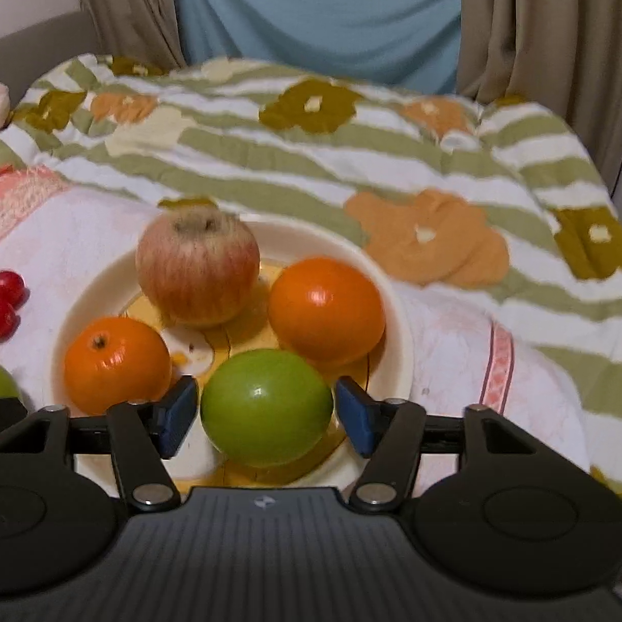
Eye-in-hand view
is a 2 cm opening between the fingers wide enough for the green apple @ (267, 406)? Yes or no?
Answer:
No
In the image, to move the orange @ (327, 312) to the green apple, is the direction down or up?
Answer:
down
Along the camera's depth axis, is the orange @ (327, 312) closer or farther than the green apple?
Answer:
farther
